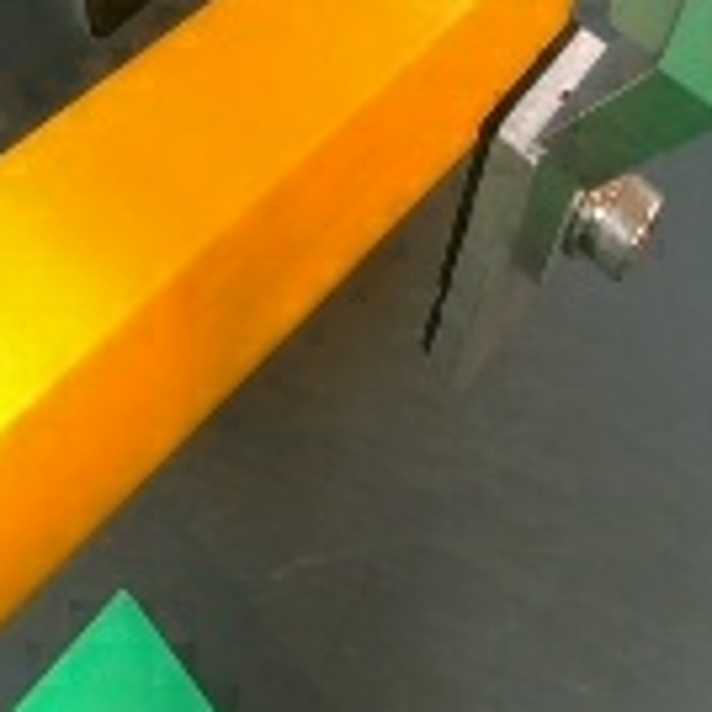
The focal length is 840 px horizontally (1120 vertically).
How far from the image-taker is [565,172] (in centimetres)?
10.9

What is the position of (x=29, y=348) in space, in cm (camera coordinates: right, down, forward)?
(-5.0, -0.1, 12.1)

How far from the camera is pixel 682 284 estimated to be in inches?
7.59

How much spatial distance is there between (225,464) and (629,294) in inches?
3.64

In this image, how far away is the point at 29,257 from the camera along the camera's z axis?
0.13m

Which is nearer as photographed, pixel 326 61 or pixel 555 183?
pixel 555 183

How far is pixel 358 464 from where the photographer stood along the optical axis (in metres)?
0.16

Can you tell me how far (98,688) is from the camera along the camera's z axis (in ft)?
0.35

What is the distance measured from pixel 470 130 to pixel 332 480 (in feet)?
0.26

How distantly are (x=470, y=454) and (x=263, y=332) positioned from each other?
0.143 feet

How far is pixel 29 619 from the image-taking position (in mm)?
139

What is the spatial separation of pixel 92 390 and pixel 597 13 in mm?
171

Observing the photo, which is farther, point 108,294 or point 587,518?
point 587,518

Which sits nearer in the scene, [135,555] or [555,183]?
[555,183]

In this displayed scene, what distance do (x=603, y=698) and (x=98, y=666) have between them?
8.5cm

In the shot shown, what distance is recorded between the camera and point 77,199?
0.444ft

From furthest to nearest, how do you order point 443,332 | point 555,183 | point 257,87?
point 257,87, point 443,332, point 555,183

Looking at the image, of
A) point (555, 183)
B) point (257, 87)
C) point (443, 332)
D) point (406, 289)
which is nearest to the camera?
point (555, 183)

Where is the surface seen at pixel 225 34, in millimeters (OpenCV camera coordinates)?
(-25, -47, 159)

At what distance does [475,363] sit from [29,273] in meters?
0.07

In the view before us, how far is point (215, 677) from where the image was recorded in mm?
139

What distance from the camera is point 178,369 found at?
14.6 centimetres

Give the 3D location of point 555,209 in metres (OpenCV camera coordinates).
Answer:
(0.025, -0.014, 0.112)
